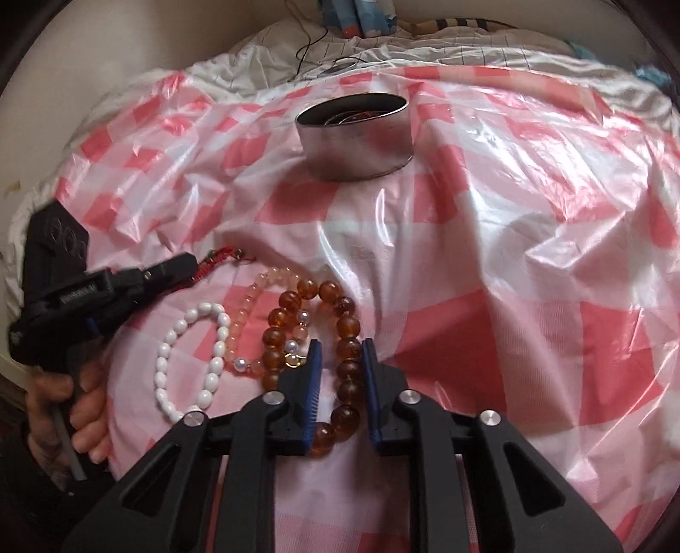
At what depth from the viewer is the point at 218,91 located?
0.465 meters

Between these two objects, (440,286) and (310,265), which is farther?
(310,265)

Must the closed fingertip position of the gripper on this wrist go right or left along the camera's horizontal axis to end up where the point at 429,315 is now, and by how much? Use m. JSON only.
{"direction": "right", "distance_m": 0.039}

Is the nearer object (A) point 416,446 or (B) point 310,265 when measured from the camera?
(A) point 416,446

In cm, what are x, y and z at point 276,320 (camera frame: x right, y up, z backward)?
(-3.3, -1.7, -13.0)

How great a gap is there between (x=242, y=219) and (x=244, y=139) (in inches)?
7.02

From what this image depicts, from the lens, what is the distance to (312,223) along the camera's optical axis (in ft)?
0.568

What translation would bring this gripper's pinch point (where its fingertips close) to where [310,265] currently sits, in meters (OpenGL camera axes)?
(-0.019, 0.049, -0.023)

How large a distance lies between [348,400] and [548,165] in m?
0.215

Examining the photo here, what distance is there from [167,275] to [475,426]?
0.197m

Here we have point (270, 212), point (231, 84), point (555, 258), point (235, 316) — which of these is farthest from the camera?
point (231, 84)

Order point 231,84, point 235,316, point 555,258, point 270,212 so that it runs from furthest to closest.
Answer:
1. point 231,84
2. point 270,212
3. point 235,316
4. point 555,258

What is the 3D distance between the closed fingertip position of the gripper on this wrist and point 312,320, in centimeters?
2.6

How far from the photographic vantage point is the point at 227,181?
0.260 m

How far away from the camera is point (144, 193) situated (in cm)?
27.9

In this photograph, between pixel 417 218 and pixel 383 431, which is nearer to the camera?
pixel 383 431

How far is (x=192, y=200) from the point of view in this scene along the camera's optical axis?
249mm

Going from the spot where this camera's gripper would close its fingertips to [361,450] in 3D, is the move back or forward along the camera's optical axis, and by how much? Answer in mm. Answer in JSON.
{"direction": "back", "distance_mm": 43}

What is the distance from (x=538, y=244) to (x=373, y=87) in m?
0.347

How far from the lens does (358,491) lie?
2.95 inches

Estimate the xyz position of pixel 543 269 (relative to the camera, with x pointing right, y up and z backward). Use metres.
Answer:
(0.100, 0.009, -0.100)

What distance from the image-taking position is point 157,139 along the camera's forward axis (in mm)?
309

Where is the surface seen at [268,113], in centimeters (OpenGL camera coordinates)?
(-11.6, 27.6, -34.2)

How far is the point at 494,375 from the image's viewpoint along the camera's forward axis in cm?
8.8

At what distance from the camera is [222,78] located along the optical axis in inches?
19.36

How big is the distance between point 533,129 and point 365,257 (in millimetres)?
235

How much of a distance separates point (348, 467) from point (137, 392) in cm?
13.8
